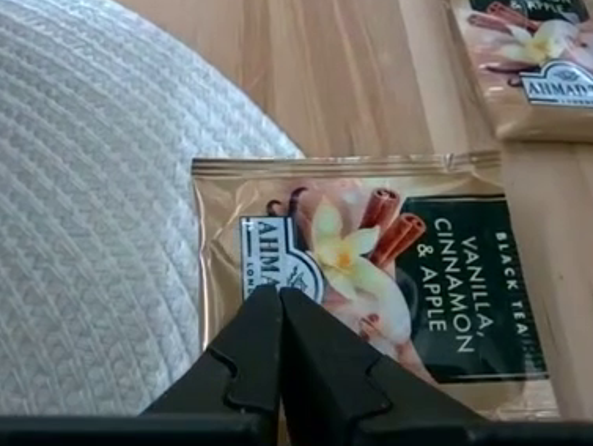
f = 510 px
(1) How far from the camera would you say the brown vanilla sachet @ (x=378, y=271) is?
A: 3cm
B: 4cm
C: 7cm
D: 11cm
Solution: D: 11cm
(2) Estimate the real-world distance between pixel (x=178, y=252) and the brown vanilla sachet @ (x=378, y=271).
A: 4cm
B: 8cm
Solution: A: 4cm
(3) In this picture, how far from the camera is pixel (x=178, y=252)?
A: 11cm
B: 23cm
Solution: A: 11cm
